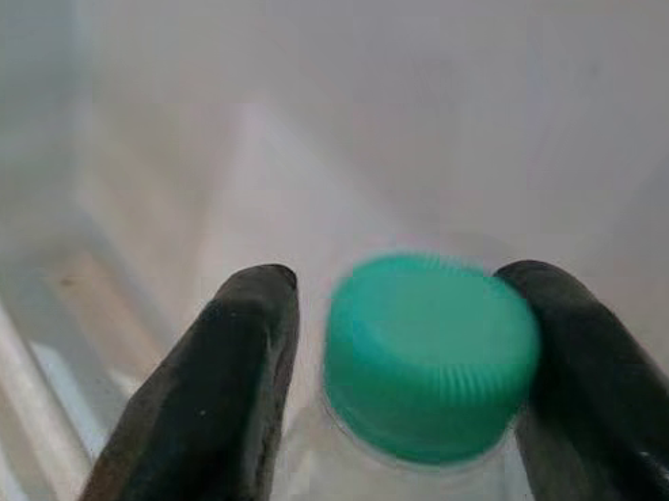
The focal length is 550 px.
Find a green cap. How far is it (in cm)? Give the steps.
Pixel: (428, 355)
Endpoints: (325, 333), (529, 387)
Span in the image = √((529 - 325)² + (387 - 333)²) = 211 px
True span ≈ 3.0 cm
Depth = focal length · true span / span in the image = 550 · 3.0 / 211 = 7.8 cm
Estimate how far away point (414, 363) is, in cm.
7.2
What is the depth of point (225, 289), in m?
0.081
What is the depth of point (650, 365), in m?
0.071
